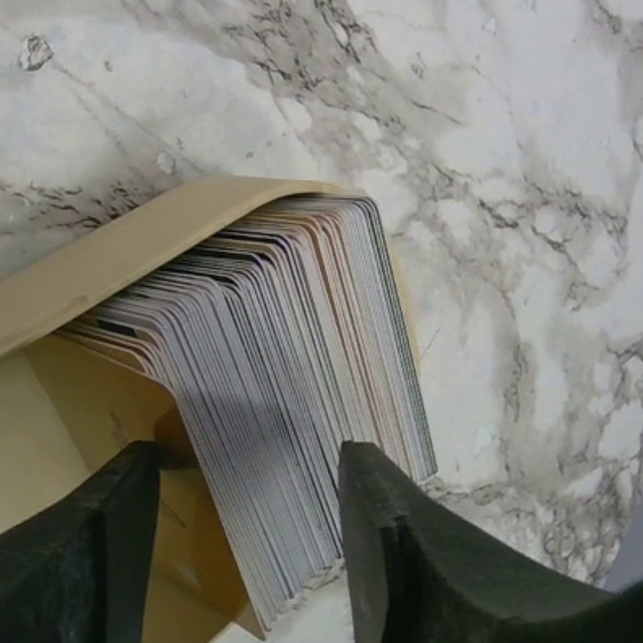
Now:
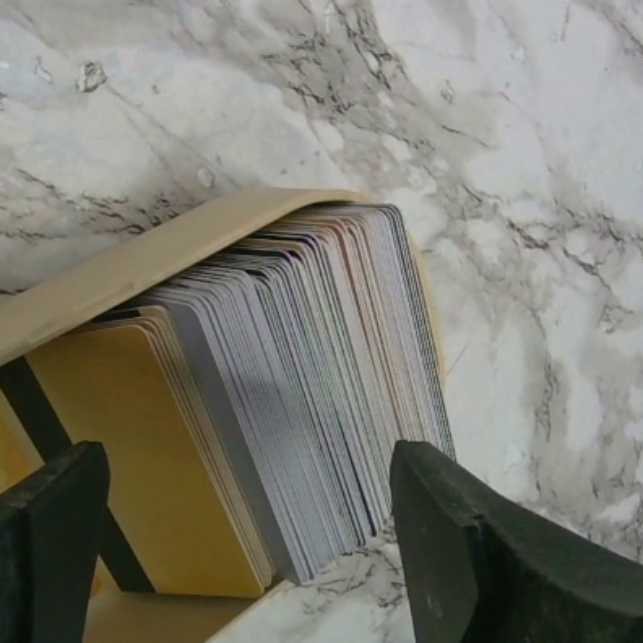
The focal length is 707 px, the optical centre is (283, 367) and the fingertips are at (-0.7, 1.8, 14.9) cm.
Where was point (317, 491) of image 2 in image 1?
[297, 514]
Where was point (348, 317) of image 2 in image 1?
[324, 325]
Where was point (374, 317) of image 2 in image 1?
[351, 325]
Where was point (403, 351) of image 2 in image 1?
[383, 362]
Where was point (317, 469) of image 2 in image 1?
[297, 492]
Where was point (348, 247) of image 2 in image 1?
[322, 248]
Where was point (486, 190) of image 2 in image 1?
[457, 169]
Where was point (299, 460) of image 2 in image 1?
[278, 485]
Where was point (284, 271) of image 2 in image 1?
[255, 277]
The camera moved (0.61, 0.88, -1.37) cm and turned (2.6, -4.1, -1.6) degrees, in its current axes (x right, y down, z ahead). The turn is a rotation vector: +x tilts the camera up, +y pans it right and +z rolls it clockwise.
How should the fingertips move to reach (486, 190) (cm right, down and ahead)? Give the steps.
Same point in image 1: (457, 169)
Lens distortion: small
Corrected for the turn = (457, 169) rotated by (-2.6, 4.1, 1.6) degrees = (514, 205)
Parallax in x = 514 - 486 = 28 px
Pixels from centre = 514 - 283 = 231 px
Depth = (focal length · move right - pixels from centre · move ahead) / parallax = (707 · 0.61 - 231 · (-1.37)) / 28 = (431.27 - (-316.47)) / 28 = 747.74 / 28 = 26.7 cm
Right of the camera = (x - centre x) · depth / focal length = (486 - 283) · 26.7 / 707 = 7.7 cm
Down from the camera = (y - centre y) · depth / focal length = (190 - 367) · 26.7 / 707 = -6.7 cm
From the fingertips = (right, down, depth) - fingertips = (7.7, -6.7, 26.7) - (-0.7, 1.8, 14.9) = (8.4, -8.5, 11.8) cm
Is that point where the fingertips would close? no
